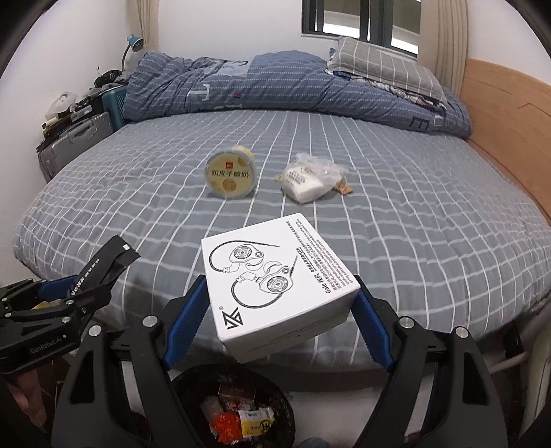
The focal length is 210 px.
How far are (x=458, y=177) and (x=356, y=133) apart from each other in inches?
15.32

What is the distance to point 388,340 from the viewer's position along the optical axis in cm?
6.2

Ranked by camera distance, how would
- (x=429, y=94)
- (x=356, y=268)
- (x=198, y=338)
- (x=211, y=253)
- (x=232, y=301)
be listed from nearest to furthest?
1. (x=232, y=301)
2. (x=211, y=253)
3. (x=198, y=338)
4. (x=356, y=268)
5. (x=429, y=94)

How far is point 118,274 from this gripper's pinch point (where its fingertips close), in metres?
0.14

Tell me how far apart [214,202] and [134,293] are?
0.630 ft

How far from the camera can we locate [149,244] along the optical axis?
0.838 ft

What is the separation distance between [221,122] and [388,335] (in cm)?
86.3

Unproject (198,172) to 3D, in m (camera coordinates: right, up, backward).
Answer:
(-0.172, 0.109, -0.412)

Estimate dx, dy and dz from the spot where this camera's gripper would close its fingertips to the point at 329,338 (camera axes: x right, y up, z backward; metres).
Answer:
(0.051, -0.085, -0.069)

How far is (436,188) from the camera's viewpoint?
0.40 metres

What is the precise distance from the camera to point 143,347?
0.175 feet

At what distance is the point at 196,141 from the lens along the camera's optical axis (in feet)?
1.88

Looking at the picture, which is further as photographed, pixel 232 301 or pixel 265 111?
pixel 265 111

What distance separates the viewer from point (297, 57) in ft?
2.63

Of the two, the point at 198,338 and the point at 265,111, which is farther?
the point at 265,111

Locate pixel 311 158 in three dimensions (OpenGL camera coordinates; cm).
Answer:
(5.8, 12.5, -38.5)

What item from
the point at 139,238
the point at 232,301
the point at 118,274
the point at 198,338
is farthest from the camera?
the point at 139,238

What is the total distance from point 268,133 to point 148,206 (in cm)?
44.6

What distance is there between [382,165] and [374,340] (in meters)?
0.49

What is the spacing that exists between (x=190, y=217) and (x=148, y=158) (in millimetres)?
340

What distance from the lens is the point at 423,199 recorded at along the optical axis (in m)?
0.36

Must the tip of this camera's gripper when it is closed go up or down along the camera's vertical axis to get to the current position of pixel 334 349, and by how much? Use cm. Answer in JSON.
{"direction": "down", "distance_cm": 9.9}

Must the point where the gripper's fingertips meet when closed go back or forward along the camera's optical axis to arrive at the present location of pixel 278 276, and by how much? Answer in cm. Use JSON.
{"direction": "back", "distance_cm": 2.8}

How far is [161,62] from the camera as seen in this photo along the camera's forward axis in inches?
28.91

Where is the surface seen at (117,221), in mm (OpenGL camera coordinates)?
(-276, 6, -282)

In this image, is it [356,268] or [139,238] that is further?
[139,238]

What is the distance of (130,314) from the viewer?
0.20 metres
